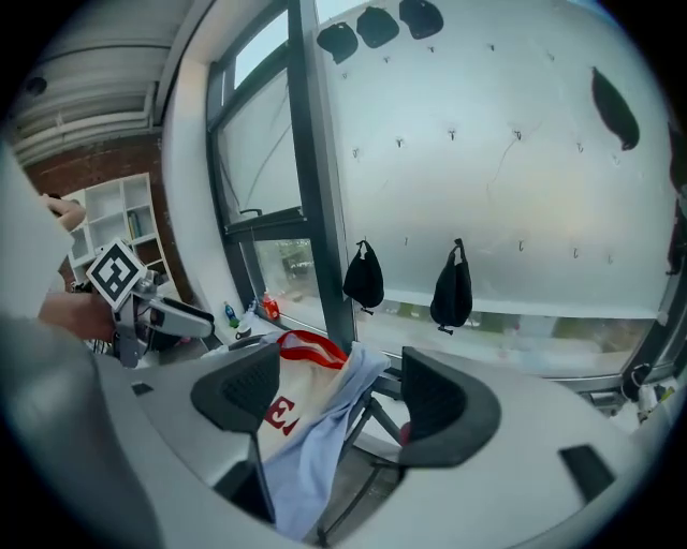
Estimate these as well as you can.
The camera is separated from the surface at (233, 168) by 78.9 cm.
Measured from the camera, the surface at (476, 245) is 39.1 cm away.
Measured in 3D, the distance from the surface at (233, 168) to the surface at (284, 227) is 62.1 cm.
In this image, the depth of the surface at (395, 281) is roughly 57.2 cm.
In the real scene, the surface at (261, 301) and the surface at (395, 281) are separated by 109.9 cm, point to point.
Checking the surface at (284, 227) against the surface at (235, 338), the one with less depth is the surface at (284, 227).
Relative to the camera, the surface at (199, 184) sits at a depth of 82.3 cm.
